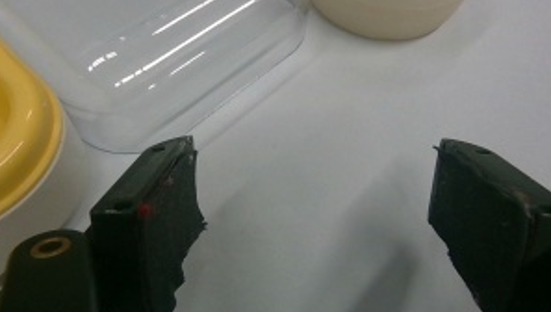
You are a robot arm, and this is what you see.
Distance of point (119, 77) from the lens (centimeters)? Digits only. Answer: 14
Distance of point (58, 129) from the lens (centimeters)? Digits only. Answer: 9
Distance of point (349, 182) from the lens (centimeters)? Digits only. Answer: 12
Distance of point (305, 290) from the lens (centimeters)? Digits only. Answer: 11
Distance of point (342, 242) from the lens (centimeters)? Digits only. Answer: 11
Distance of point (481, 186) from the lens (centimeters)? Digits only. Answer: 8
